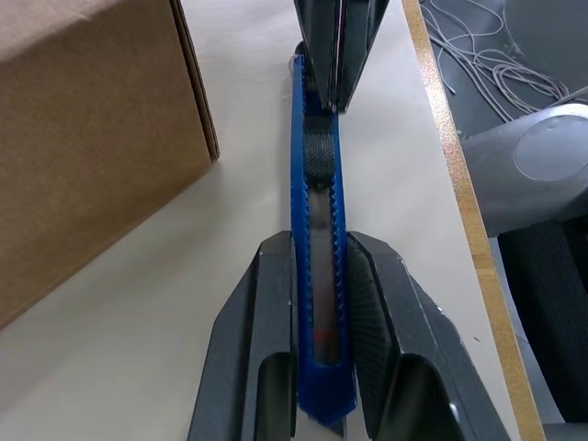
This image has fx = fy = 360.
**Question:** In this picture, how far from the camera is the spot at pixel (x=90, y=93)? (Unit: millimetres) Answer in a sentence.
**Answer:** It's about 76 mm away.

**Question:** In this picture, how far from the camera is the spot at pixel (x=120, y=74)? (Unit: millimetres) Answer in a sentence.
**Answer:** It's about 79 mm away.

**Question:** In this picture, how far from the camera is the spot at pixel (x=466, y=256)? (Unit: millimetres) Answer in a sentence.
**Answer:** It's about 120 mm away.

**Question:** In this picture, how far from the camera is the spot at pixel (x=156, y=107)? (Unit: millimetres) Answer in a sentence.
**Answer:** It's about 93 mm away.

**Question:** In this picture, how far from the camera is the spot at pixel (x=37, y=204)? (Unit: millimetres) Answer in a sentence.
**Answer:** It's about 87 mm away.

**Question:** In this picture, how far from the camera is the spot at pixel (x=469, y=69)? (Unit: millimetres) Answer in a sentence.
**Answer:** It's about 974 mm away.

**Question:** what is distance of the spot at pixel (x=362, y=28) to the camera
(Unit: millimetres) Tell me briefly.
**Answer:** Close to 105 mm.

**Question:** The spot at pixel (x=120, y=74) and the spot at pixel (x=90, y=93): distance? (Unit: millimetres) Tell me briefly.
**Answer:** roughly 8 mm

